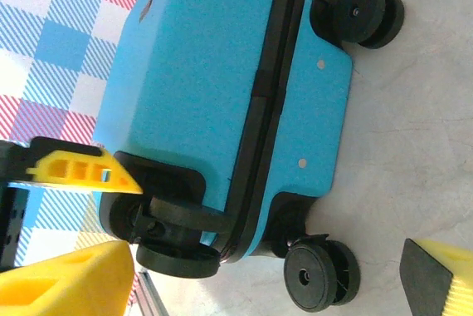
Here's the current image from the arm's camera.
In a sideways sweep starting at the far left edge of the camera view, does the gripper line up with the black caster wheel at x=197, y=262 before or after its current spot?
Answer:
before
Would packing the black caster wheel away shrink the tally of items right of the gripper in the camera's view?
Answer:
no
